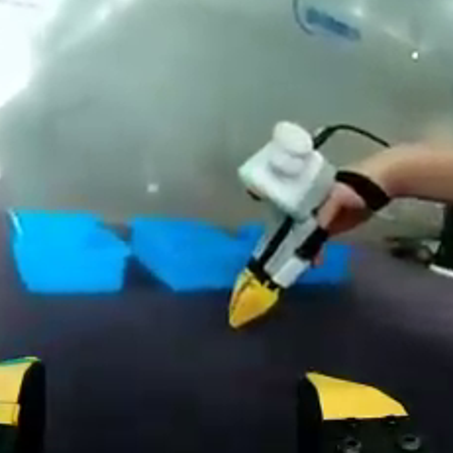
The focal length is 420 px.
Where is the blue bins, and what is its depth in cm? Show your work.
Location: (65, 255)
Endpoints: (14, 251), (128, 251)
Span in pixels = 128 − 14 = 114 px
Physical span ≈ 12.0 cm
Depth = focal length × physical span / span in pixels = 420 × 12.0 / 114 = 44.2 cm
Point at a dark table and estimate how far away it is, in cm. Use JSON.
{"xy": [167, 387], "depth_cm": 28.0}
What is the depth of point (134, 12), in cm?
72.5
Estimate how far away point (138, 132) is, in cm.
77.8
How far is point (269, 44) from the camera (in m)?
0.865
